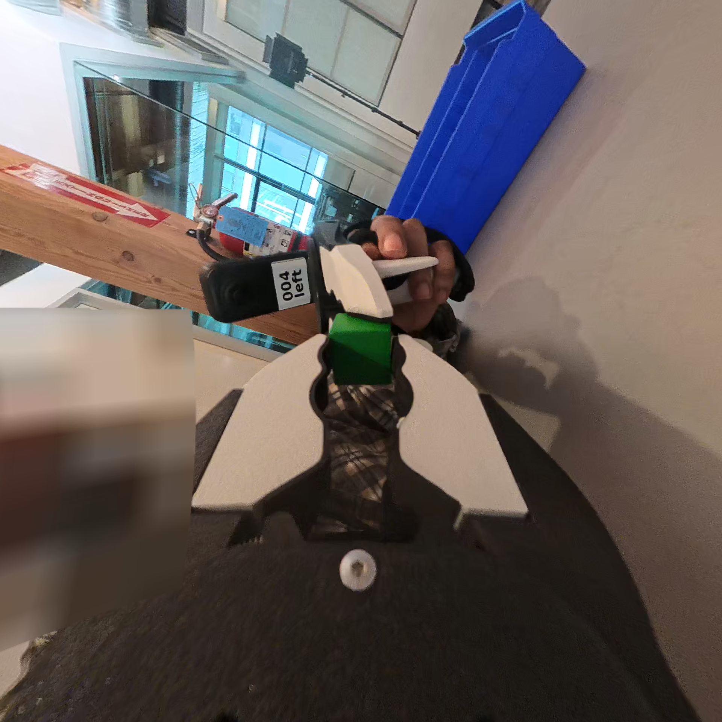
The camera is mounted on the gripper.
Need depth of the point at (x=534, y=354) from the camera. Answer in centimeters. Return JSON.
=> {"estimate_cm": 27.4}
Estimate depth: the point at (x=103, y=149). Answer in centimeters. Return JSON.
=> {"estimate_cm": 265.5}
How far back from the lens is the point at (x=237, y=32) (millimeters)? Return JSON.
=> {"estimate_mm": 3589}
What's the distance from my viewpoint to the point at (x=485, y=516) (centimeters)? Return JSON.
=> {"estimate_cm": 6.1}
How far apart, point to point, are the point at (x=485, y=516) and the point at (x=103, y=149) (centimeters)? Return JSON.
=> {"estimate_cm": 393.5}
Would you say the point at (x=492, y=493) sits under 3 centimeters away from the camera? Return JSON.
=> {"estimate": false}
